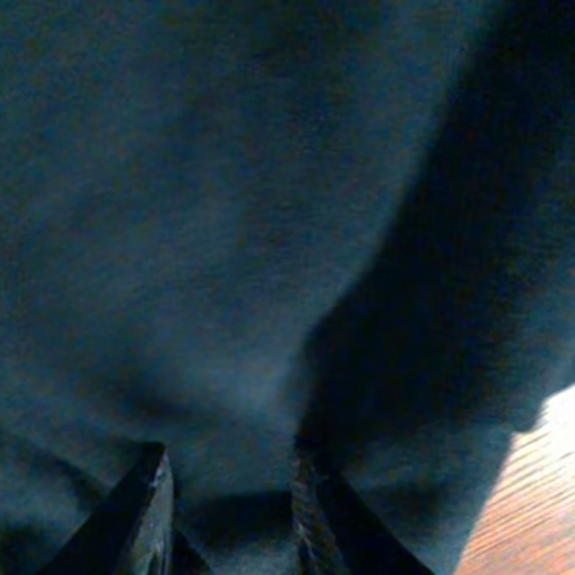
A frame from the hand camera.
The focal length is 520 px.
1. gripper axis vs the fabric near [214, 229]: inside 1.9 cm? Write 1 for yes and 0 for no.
0
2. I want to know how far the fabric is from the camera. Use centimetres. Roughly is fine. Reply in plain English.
The estimated depth of the fabric from the camera is 9 cm.
